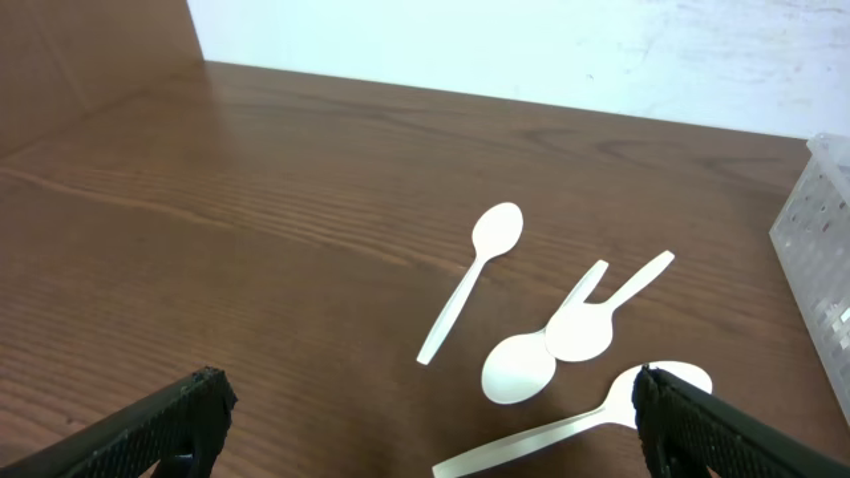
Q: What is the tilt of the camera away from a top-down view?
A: about 49°
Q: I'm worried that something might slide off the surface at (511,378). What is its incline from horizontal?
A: about 5°
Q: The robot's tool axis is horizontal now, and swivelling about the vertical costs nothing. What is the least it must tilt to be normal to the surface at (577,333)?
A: about 79°
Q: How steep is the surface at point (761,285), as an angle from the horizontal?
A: about 0°
